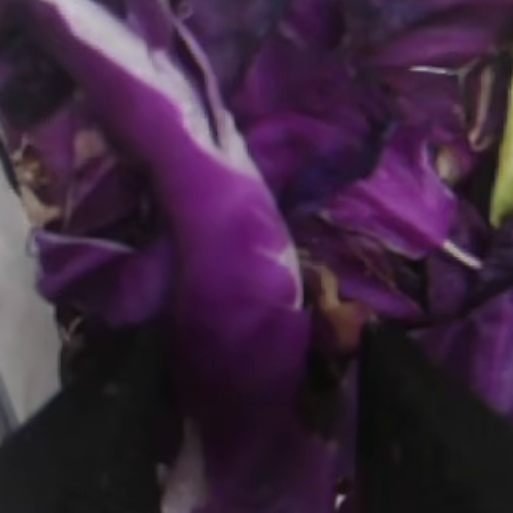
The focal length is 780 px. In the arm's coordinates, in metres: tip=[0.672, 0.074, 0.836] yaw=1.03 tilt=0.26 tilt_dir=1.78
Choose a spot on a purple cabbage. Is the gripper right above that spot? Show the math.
Purple cabbage: at (221, 224)
Where the gripper would land: (260, 381)
Gap right in the image: about -0.007 m
Gap up in the image: about 0.025 m
Image right, in the arm's axes = (cos(yaw), sin(yaw)) = (cos(1.03), sin(1.03)) = (0.515, 0.857)
Image up, in the arm's axes = (-sin(yaw), cos(yaw)) = (-0.857, 0.515)
Move = gap right * image right + gap up * image up = -0.007 * (0.515, 0.857) + 0.025 * (-0.857, 0.515) = (-0.025, 0.007) m
New position = tip + move = (0.672, 0.074) + (-0.025, 0.007) = (0.647, 0.081) m
Length of the move = sqrt((-0.025)^2 + 0.007^2) = 0.026 m
Lined up (within 0.02 m)? 0.026 >= 0.02, so no
